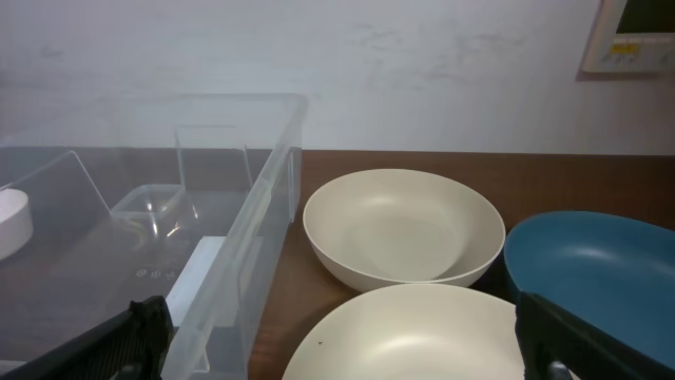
Question: Which side of the fingers is the white bowl at pixel (404, 228) on, and how far over? Answer in cm. Just the number. Use signs: + is right.
Answer: 8.2

Question: How far is the white bowl at pixel (404, 228) in front of your fingers, counting only the direction they point? Answer in cm. Just the number.
Answer: 28.2

Question: Left or right: where is the blue plate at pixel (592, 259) relative to the jaws?
Answer: right

